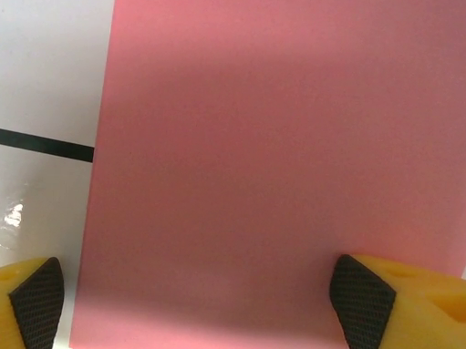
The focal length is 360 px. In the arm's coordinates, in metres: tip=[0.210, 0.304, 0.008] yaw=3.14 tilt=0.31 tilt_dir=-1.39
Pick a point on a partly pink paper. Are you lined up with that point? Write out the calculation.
Partly pink paper: pixel (292, 115)
Going straight down, the gripper lands at: (199, 274)
Gap right in the picture ≈ 0.022 m
Gap up in the picture ≈ 0.041 m
Picture right, in the arm's axes = (cos(yaw), sin(yaw)) = (cos(3.14), sin(3.14)) = (-1.000, 0.002)
Picture up, in the arm's axes = (-sin(yaw), cos(yaw)) = (-0.002, -1.000)
Move = gap right · picture right + gap up · picture up = 0.022 · (-1.000, 0.002) + 0.041 · (-0.002, -1.000) = (-0.022, -0.041) m
New position = tip + move = (0.210, 0.304) + (-0.022, -0.041) = (0.188, 0.263) m
Distance to move = √((-0.022)² + (-0.041)²) = 0.047 m
Lined up (within 0.02 m)? 0.047 ≥ 0.02, so no
